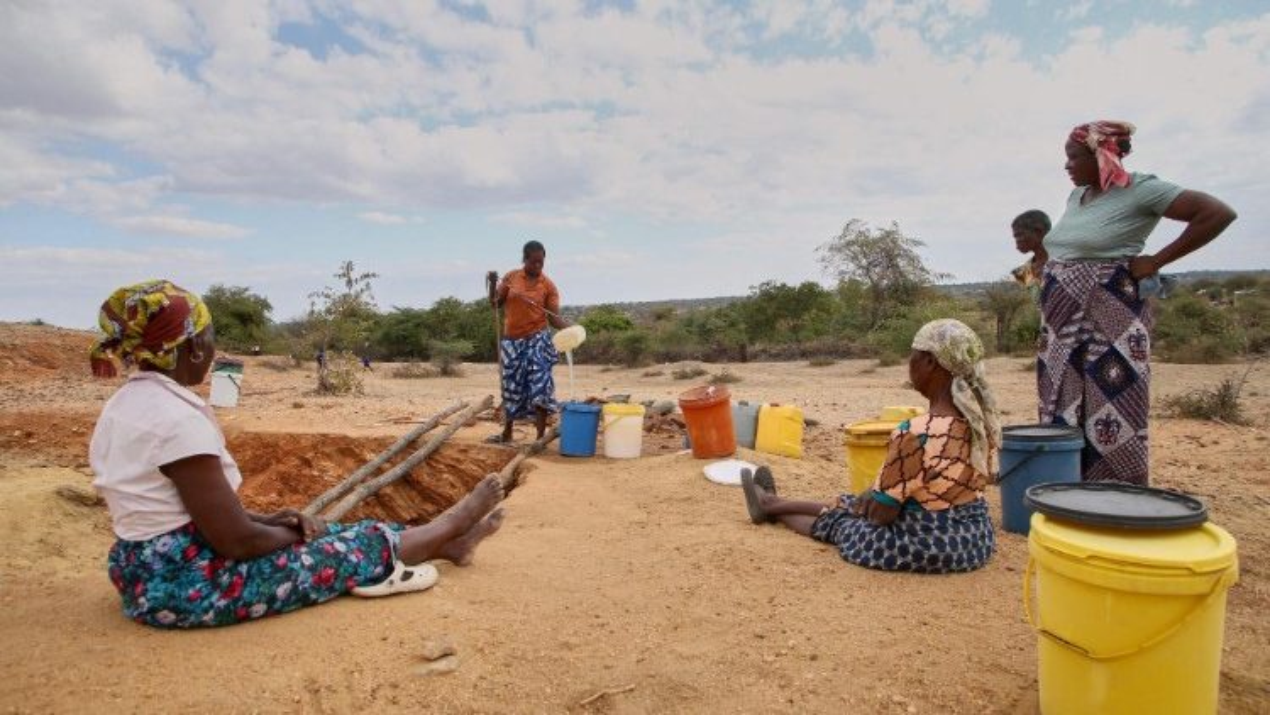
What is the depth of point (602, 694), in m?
2.46
